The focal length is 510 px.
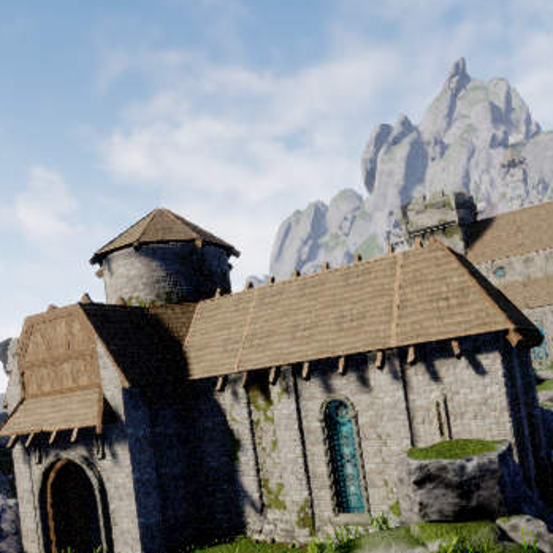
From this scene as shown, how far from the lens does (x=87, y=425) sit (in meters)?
17.0

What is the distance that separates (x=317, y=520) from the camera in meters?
16.2

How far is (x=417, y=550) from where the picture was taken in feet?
33.3

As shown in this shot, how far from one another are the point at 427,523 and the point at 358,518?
482 centimetres

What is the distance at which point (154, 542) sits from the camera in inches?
659

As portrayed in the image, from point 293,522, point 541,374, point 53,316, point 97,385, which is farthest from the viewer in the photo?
point 541,374

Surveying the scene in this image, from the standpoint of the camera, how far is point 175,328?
69.2 ft

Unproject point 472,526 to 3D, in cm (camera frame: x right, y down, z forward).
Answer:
(448, 573, 1048)

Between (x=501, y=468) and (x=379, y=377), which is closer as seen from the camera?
(x=501, y=468)

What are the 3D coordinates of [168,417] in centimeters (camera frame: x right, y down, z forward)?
(-394, 531, 1895)

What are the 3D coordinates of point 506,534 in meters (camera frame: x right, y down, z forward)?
(5.30, 5.97, 10.47)

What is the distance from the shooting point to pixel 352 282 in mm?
17600

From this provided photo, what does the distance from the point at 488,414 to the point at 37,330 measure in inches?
645

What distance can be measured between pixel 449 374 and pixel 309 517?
6826 mm

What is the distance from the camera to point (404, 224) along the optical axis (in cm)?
5886

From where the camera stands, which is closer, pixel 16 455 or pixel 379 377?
pixel 379 377

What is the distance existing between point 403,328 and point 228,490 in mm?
9029

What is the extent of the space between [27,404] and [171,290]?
6.87 meters

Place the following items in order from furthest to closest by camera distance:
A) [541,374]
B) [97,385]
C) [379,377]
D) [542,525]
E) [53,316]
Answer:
[541,374]
[53,316]
[97,385]
[379,377]
[542,525]

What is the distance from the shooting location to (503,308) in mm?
15048

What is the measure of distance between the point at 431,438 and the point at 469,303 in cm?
421

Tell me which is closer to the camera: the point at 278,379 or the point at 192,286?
the point at 278,379

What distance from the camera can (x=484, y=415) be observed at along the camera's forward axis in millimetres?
13602
